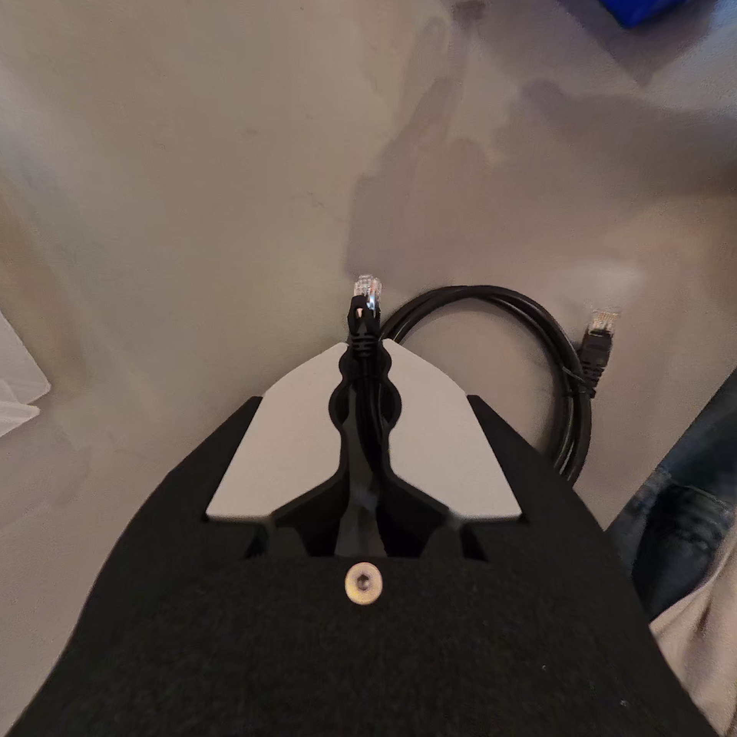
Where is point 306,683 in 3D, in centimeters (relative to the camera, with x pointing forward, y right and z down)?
(4.0, -0.8, 4.0)

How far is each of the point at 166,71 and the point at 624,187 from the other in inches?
10.86

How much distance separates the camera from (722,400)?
25.0 centimetres

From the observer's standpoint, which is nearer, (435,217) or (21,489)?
(21,489)

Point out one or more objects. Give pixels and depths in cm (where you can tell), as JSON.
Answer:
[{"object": "black ethernet cord", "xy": [364, 339]}, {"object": "table", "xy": [199, 199], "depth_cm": 15.5}]

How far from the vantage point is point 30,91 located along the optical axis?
0.153 m

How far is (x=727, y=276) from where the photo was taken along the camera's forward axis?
7.60 inches

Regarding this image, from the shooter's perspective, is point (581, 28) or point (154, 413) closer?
point (154, 413)

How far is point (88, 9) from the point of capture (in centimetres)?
16.6

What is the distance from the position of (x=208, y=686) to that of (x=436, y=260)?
0.564ft

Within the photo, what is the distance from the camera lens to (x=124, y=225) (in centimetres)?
14.7

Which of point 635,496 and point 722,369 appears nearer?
point 722,369

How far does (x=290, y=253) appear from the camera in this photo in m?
0.156

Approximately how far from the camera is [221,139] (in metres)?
0.163

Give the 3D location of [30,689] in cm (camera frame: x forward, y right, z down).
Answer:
(11.1, -12.1, 11.5)

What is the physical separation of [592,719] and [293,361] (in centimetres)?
13.4

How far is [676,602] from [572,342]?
18.3 centimetres

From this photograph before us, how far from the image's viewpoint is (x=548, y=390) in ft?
0.531
